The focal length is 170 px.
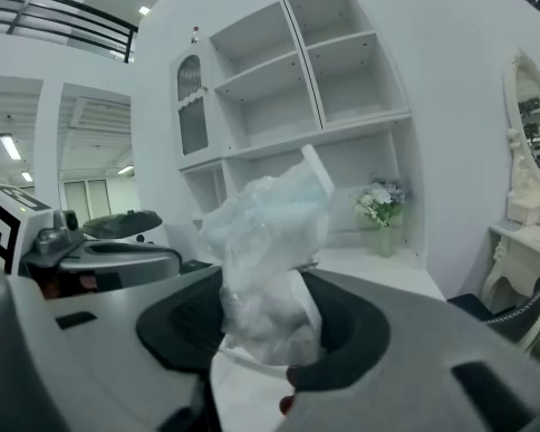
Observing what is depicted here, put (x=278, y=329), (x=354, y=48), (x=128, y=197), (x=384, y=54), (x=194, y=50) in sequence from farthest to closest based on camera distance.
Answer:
(x=128, y=197) → (x=194, y=50) → (x=354, y=48) → (x=384, y=54) → (x=278, y=329)

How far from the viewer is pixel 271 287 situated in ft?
0.322

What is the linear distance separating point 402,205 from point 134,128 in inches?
90.61

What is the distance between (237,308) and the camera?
0.323ft

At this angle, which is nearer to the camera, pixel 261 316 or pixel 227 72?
pixel 261 316

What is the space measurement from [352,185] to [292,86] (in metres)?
0.570

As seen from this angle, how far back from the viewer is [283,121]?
2.457 feet

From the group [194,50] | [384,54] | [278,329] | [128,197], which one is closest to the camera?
[278,329]

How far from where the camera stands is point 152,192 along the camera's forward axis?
1386mm

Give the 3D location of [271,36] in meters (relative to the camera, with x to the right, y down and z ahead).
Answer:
(0.018, -0.929, 0.571)

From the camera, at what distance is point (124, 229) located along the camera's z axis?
0.825 m

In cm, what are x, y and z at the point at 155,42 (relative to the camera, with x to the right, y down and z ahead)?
(-121.3, -173.9, 94.1)

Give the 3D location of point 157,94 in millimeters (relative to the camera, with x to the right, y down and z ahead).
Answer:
(-1013, -1043, 1060)

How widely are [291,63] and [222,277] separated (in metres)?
0.750

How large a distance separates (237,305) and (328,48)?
0.758 meters

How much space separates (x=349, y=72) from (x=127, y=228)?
1484mm

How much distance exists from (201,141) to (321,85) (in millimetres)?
637

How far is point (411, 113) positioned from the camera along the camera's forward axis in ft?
1.199

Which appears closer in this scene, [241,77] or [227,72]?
[241,77]

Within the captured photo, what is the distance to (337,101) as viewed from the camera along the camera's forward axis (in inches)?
24.73

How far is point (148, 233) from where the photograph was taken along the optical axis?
976 millimetres

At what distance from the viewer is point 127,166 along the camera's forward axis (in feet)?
14.041

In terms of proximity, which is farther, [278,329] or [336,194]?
[336,194]
